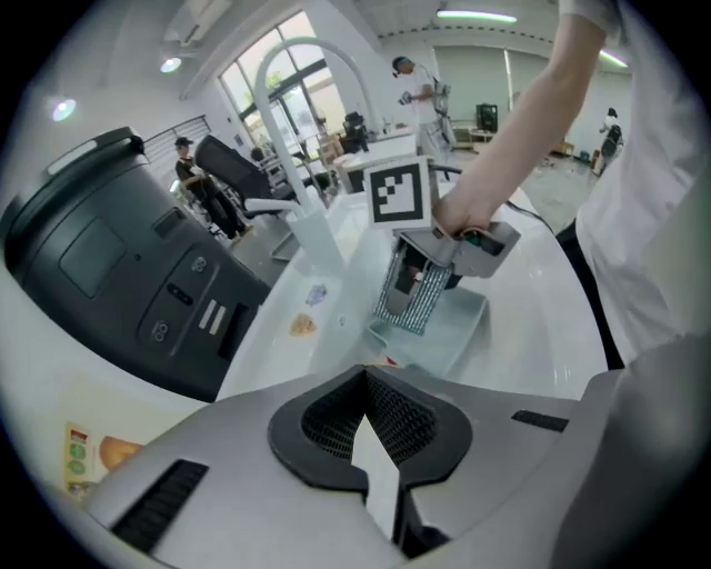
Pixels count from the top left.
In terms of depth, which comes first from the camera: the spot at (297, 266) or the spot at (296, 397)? the spot at (296, 397)
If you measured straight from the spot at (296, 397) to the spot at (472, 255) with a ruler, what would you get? about 185 mm
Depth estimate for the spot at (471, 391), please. about 64 mm
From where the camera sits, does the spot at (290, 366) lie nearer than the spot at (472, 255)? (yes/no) no
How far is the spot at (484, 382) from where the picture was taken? about 190 mm
